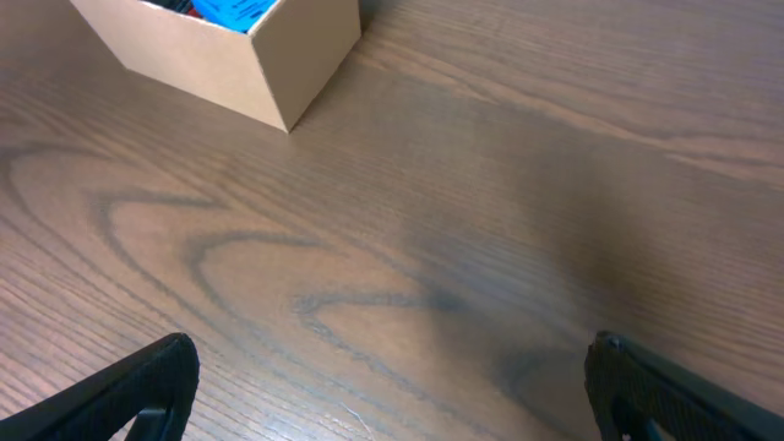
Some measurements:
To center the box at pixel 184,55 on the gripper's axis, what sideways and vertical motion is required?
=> left by 6.4in / up by 2.3in
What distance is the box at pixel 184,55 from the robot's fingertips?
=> roughly 12.3in
